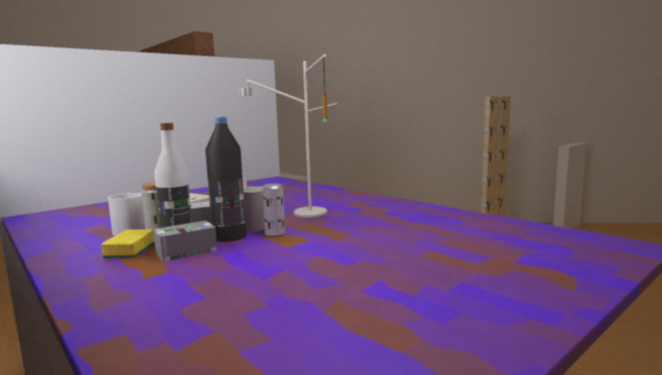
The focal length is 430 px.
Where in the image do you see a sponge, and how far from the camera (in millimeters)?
(128,244), 979 millimeters

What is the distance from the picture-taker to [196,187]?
1.867 metres

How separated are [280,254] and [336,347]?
0.415 m

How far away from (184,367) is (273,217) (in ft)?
1.879

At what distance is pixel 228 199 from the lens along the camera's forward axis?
1069mm

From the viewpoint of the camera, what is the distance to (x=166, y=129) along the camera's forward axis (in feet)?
3.355

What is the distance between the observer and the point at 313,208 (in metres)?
1.366

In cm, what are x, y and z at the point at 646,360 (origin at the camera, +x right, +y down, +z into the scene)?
(118.7, 65.0, 161.6)

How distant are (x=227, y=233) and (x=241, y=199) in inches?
3.67

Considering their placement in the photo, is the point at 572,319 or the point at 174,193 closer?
the point at 572,319

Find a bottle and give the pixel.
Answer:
(226, 183)

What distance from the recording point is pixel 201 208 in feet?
3.744

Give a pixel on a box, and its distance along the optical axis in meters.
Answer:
(185,241), 0.983 meters

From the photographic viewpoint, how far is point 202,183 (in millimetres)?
1883

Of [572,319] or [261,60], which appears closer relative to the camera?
[572,319]

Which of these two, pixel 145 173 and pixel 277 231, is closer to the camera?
pixel 277 231

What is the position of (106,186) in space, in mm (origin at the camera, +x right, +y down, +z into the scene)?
(-851, -4, 1630)

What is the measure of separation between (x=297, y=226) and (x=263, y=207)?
0.378 feet

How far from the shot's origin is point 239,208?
3.577 feet

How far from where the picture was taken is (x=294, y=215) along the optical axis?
1.331 m
